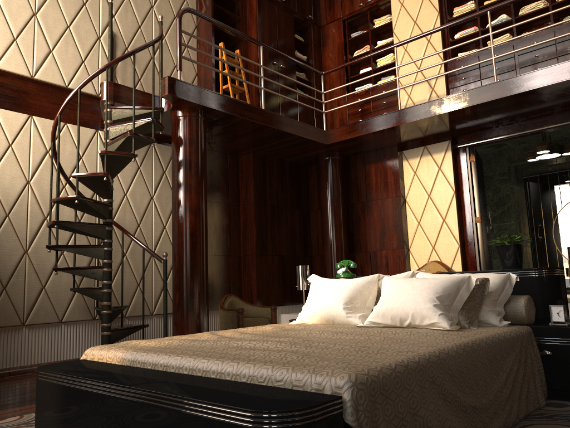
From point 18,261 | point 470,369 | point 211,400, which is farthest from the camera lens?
point 18,261

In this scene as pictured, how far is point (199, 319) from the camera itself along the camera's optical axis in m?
4.14

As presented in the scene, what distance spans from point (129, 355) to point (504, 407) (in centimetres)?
152

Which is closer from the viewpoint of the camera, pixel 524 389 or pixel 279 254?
pixel 524 389

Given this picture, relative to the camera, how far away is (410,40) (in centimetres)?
511

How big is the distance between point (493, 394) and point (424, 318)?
0.49 meters

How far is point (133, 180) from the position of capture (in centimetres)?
492

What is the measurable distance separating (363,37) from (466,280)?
16.4 feet

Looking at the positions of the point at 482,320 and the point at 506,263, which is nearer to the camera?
the point at 482,320

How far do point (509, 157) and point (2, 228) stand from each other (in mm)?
5944

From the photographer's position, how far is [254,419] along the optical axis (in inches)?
45.9

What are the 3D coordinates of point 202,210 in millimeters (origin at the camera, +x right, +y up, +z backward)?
(-721, 32, -4307)

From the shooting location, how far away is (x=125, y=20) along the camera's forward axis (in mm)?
5071

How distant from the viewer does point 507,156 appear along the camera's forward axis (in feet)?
21.7

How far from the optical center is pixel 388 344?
1847 millimetres

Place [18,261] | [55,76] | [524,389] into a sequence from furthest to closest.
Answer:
1. [55,76]
2. [18,261]
3. [524,389]

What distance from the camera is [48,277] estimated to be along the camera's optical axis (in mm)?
4177

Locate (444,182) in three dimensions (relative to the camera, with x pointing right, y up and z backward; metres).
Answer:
(1.77, 0.35, -5.48)

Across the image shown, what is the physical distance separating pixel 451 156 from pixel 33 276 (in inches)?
170

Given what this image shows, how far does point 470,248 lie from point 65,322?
409 centimetres

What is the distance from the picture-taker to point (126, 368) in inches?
74.2

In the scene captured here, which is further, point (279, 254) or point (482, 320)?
point (279, 254)

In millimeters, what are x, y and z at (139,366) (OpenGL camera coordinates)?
(-563, -588, -1908)
